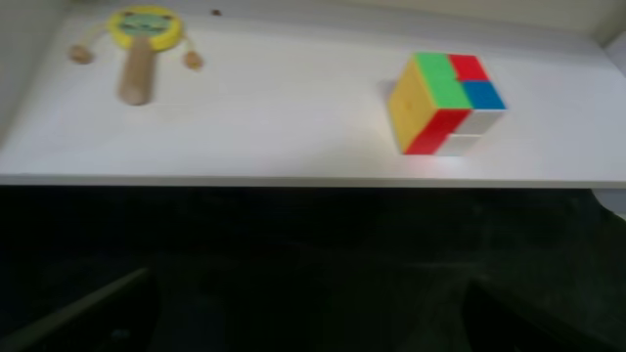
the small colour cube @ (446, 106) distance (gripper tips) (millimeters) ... 158
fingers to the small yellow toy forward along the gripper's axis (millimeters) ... 221
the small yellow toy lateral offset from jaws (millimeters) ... left 158
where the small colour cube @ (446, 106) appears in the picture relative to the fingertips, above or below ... above
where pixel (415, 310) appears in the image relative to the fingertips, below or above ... below
